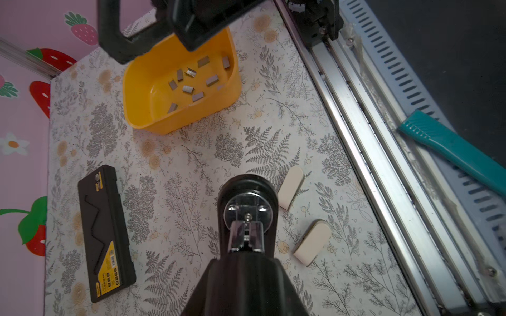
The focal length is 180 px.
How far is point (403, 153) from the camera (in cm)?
25.9
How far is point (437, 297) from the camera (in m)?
0.222
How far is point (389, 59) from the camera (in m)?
0.288
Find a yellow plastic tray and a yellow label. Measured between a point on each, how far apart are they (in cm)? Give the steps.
Yellow plastic tray: pixel (150, 95), depth ≈ 42.0 cm
Yellow label: pixel (108, 273), depth ≈ 34.0 cm
Offset across the image ≈ 35.1 cm
Depth offset = 42.0 − 34.0 = 8.0 cm
Straight-line distance = √(offset across the image² + depth offset²) = √(35.1² + 8.0²) = 36.0 cm
